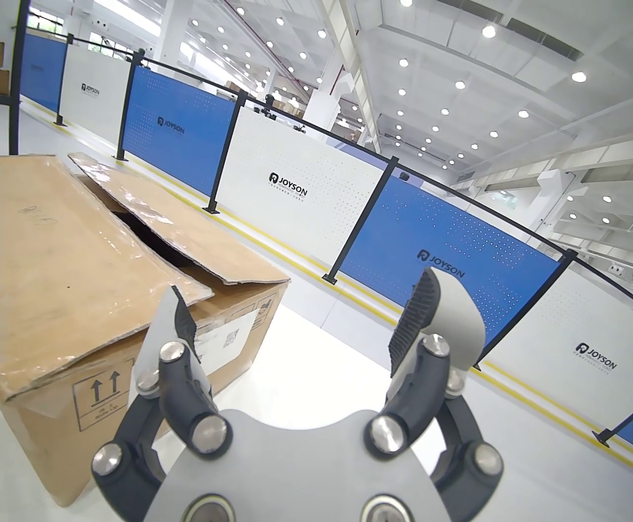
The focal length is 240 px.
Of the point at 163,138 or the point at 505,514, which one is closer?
the point at 505,514

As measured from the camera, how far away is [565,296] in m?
1.677

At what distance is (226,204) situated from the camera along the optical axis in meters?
2.568

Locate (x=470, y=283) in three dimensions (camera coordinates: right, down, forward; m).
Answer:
(1.354, 0.169, 1.927)

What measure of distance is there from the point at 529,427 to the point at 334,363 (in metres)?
2.401

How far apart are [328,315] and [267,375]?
1472mm

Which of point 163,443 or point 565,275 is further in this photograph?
point 565,275

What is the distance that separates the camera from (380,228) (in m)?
2.099

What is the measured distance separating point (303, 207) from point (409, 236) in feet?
3.264

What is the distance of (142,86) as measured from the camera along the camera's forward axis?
7.566ft

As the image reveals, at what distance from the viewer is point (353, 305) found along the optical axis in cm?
208.4

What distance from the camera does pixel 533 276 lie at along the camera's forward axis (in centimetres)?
173.7

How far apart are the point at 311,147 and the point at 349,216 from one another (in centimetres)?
71.5

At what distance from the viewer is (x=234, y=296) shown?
232 millimetres

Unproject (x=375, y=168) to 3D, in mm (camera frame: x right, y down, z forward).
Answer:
(574, -795, 1986)

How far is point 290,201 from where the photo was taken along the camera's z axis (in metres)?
2.324

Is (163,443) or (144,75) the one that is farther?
(144,75)
